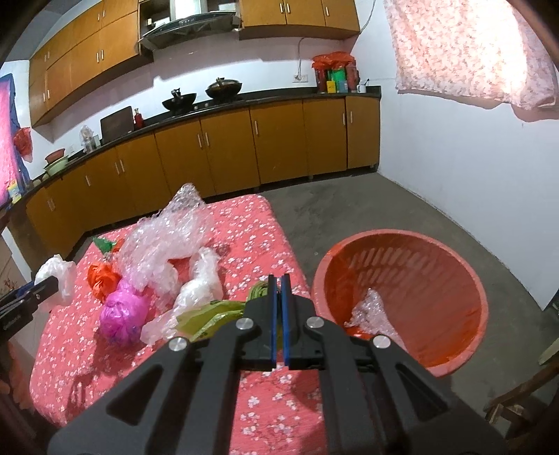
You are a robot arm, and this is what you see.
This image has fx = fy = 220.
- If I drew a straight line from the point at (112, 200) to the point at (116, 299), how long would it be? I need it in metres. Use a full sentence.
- A string stretched from the point at (112, 200) to the point at (116, 299) would measure 1.82 m.
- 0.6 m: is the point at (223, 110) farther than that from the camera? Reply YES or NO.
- YES
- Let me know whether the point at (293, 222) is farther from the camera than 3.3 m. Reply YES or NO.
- NO
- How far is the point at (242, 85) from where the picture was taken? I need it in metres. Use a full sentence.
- Looking through the camera, the point at (242, 85) is about 1.74 m away.
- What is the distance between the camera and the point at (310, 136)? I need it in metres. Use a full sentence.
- From the lens, the point at (310, 136) is about 1.62 m away.
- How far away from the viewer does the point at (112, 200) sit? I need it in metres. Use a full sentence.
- Seen from the camera, the point at (112, 200) lies at a depth of 1.48 m.
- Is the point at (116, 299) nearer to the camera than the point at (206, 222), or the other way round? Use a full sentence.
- The point at (206, 222) and the point at (116, 299) differ in depth, and the closer of them is the point at (116, 299).
